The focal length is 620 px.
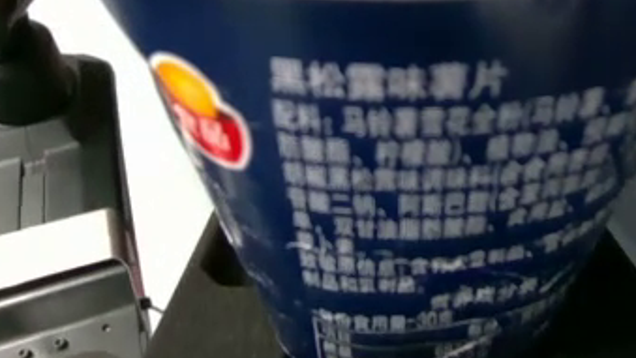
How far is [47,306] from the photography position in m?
0.45

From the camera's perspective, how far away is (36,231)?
18.46 inches

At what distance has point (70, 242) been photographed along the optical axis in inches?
18.11

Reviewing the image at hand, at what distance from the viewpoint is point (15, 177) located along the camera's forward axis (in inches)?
19.67

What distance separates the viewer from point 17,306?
446 mm

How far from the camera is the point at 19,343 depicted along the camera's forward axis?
0.46 metres
